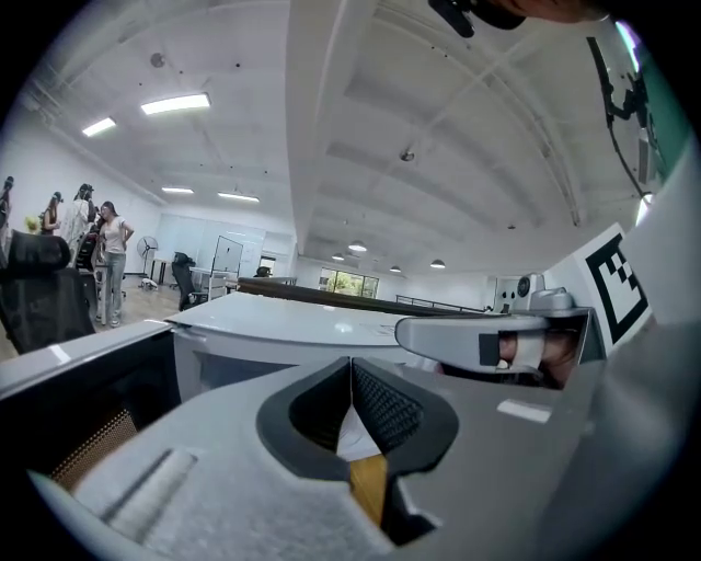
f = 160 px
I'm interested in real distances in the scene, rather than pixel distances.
How far would I have to move to get from the spot at x=425, y=418 to the spot at x=279, y=353 in a straight line? A rough figure will do. Say it as you would aloud.

six inches

So how far away from us is the spot at x=385, y=350 in this picture? A rough figure will do. Say it as you would aloud.

eight inches

Depth to the spot at x=288, y=381, please. A rough figure will do. Say it as you would aloud.

three inches

Camera-wise, the spot at x=279, y=353 or the spot at x=438, y=385, which is closer?

the spot at x=438, y=385

Give me the range from the camera to the spot at x=462, y=386. A rough figure will do. Say it as you would aloud.

two inches

Measure how far the spot at x=288, y=381 and the spot at x=385, y=350 are from each other. A rough figure will do. Say it as you would aloud.

six inches

Has the spot at x=425, y=418 got more than 3.8 inches of space between it and the camera? Reply YES or NO.

NO

